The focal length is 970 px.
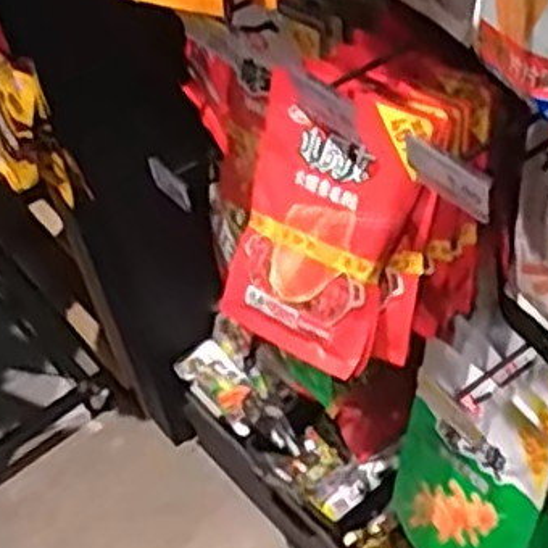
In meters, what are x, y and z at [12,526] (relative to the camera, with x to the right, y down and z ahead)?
(-0.442, 0.427, 1.765)

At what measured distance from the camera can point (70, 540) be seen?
68.14 inches

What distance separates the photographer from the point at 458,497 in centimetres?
111.4

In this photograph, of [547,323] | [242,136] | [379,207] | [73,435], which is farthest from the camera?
[73,435]

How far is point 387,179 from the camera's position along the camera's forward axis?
2.891 feet

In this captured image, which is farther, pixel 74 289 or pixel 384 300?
pixel 74 289

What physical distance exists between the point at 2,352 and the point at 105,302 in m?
0.422

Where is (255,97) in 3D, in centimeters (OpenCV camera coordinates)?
(-2.1, -20.2, 110.7)

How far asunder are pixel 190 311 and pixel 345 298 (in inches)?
33.13

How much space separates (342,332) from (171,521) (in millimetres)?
922

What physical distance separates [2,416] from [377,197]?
1285 millimetres

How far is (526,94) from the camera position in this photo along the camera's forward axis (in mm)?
739

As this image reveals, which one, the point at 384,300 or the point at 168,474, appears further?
the point at 168,474

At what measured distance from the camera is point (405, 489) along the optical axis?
3.995 ft

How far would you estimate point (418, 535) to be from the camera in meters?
1.201

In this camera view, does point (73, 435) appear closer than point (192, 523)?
No

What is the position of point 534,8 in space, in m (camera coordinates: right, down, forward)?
(0.192, -0.196, 0.692)

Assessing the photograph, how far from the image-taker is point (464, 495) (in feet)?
3.630

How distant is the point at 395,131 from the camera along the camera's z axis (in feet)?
2.816

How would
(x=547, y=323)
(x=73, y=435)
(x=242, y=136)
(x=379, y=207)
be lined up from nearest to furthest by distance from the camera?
(x=379, y=207) → (x=547, y=323) → (x=242, y=136) → (x=73, y=435)

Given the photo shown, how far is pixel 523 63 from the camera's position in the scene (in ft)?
2.386

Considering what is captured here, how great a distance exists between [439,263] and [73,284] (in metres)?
1.213

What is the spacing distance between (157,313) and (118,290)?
79mm
